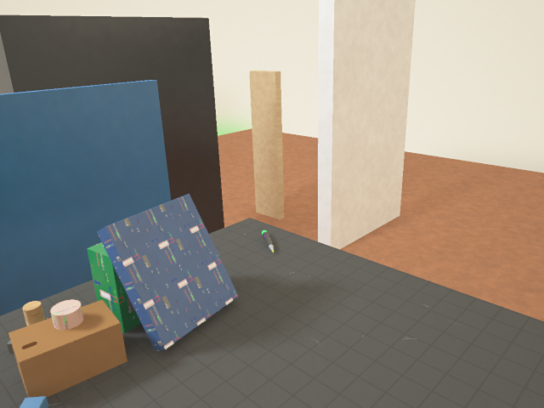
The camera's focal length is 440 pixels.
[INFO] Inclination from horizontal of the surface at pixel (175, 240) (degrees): 61
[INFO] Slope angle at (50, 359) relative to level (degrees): 90
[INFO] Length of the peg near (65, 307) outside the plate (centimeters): 2
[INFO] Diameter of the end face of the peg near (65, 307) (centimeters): 3
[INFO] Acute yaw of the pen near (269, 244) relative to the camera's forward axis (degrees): 11
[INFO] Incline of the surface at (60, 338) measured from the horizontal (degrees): 0
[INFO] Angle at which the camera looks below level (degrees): 20
